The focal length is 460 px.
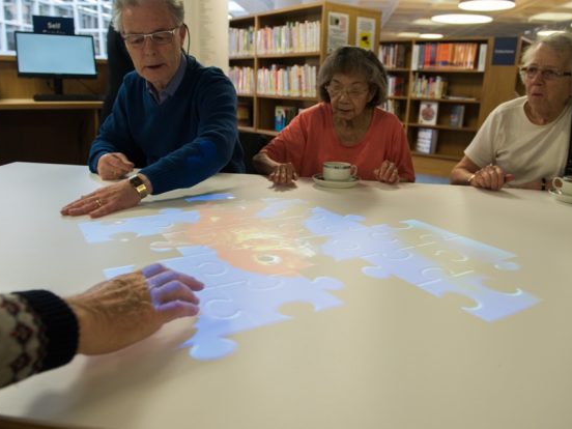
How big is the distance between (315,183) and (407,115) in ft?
18.3

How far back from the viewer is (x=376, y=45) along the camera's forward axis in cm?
453

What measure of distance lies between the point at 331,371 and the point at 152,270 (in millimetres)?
356

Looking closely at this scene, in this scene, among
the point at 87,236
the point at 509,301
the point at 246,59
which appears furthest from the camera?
the point at 246,59

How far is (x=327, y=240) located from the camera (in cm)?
112

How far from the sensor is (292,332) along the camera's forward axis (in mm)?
718

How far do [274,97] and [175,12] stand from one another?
3736 millimetres

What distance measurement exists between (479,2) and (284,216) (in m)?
5.92

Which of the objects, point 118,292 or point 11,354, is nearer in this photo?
point 11,354

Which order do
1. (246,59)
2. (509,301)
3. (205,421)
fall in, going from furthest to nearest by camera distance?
(246,59), (509,301), (205,421)

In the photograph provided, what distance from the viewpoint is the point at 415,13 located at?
30.4ft

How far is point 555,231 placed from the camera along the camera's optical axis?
1.27m

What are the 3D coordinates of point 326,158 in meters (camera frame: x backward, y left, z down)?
(-2.18, -0.19, -0.27)

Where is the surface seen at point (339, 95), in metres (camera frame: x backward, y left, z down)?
(-2.13, -0.25, -0.55)

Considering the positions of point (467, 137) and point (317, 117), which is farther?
point (467, 137)

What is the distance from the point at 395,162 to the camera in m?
2.20

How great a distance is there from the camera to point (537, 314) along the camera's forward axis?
0.80 metres

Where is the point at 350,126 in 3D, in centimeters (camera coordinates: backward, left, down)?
(-224, -32, -43)

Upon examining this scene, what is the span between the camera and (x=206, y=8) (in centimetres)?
301

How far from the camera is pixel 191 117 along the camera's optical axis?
187cm

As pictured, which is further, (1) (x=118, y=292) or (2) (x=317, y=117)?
(2) (x=317, y=117)

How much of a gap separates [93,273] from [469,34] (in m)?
13.5

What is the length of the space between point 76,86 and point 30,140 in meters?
0.60
